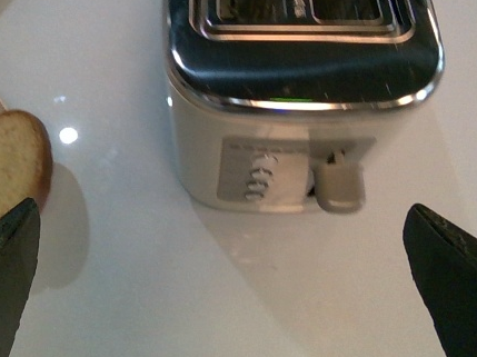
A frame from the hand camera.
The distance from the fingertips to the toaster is 152 mm.
